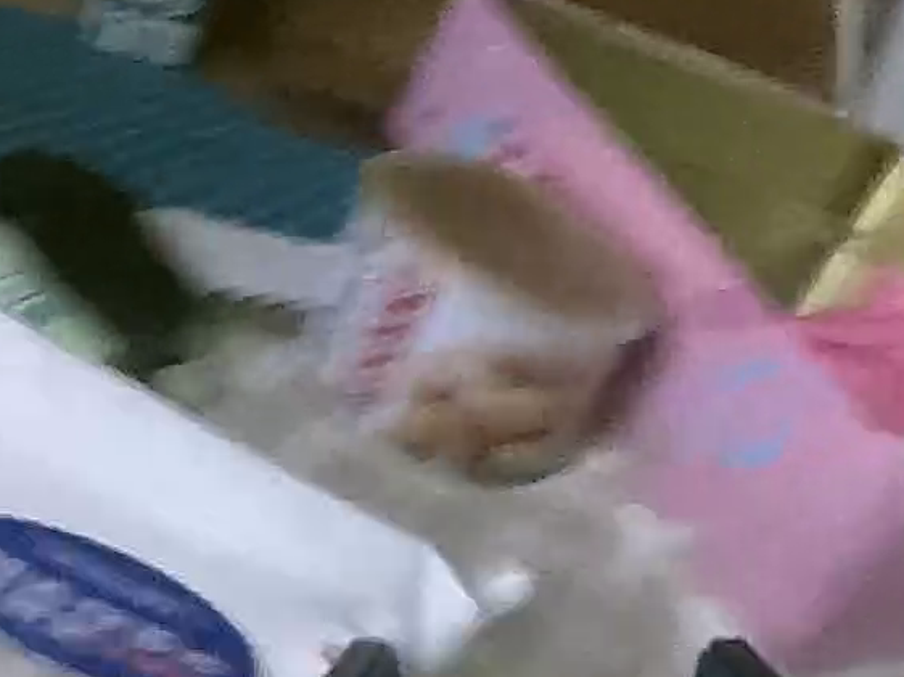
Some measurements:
If you stood behind the camera looking the way it points, which hand would be on the side of the pink tin box seen at (x=856, y=536): left or right?
Right.
To fix the centring error on the pink tin box seen at (x=856, y=536), should the camera be rotated right or left?
Right.
